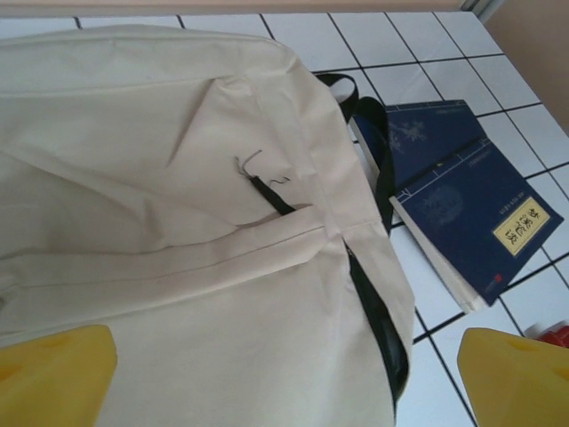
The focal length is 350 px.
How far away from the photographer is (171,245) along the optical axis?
0.247 meters

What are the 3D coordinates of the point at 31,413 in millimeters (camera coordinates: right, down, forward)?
(-48, 38, 66)

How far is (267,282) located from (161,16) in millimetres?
311

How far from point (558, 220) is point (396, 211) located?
8.05 inches

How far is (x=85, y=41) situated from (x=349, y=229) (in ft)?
0.895

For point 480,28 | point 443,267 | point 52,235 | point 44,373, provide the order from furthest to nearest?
1. point 480,28
2. point 443,267
3. point 52,235
4. point 44,373

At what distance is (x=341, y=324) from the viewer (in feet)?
0.851

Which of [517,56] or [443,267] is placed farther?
[517,56]

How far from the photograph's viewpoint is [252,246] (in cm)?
26.3

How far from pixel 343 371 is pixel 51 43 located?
0.344 meters

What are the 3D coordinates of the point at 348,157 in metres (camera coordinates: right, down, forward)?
(0.062, -0.055, 0.328)

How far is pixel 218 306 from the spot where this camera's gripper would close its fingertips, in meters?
0.158

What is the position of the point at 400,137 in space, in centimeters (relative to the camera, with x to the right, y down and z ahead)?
(13.1, -8.7, 38.9)

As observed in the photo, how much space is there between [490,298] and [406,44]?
0.357 metres

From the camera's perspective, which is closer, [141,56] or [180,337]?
[180,337]

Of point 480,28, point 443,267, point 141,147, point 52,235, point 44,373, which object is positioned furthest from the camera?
point 480,28

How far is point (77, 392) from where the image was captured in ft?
0.263

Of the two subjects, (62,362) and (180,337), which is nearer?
(62,362)

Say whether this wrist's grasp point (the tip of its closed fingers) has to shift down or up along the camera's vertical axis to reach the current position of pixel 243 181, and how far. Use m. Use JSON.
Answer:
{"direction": "up", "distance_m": 0.061}

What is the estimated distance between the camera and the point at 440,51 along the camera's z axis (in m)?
0.506

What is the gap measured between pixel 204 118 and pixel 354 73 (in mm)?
227

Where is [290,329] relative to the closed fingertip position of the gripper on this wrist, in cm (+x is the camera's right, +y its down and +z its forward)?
(0.4, 4.6, 15.3)

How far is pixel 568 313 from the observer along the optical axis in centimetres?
36.6

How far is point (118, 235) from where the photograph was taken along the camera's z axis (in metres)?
0.238

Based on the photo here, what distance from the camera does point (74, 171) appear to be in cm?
24.7

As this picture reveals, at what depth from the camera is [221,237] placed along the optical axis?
0.260 metres

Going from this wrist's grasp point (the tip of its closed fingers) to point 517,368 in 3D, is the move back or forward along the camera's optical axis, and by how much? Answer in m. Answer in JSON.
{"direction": "back", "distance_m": 0.022}
